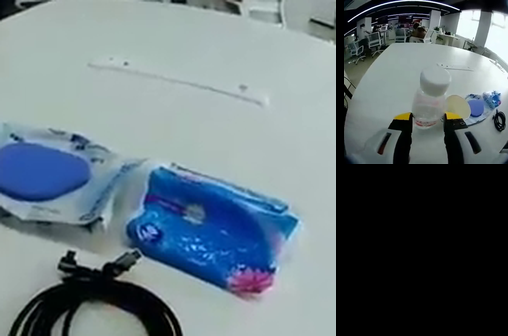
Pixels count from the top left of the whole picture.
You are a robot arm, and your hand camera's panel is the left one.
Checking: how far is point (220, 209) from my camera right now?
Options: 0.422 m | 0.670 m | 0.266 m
0.266 m
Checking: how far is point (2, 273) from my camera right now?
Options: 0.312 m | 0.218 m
0.218 m
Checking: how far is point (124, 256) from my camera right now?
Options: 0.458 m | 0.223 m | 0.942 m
0.223 m
